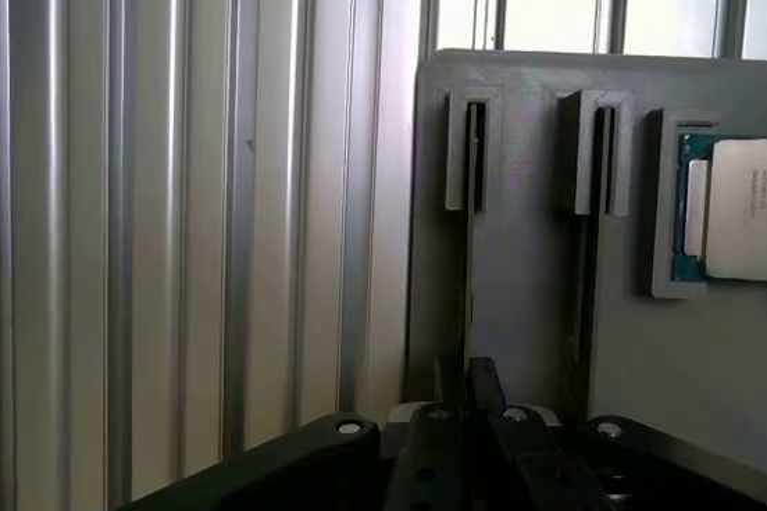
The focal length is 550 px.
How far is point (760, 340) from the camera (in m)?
0.18
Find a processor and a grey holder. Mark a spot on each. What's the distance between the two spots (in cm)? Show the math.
Processor: at (762, 208), depth ≈ 16.3 cm
Grey holder: at (525, 281), depth ≈ 17.9 cm
Offset in the image plane ≈ 7.2 cm
Depth offset = 17.9 − 16.3 = 1.6 cm
Total distance = √(offset in the image plane² + depth offset²) = √(7.2² + 1.6²) = 7.4 cm
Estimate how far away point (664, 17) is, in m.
0.18
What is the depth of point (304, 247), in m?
0.18
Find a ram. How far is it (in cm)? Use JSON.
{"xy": [470, 242], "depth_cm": 16.9}
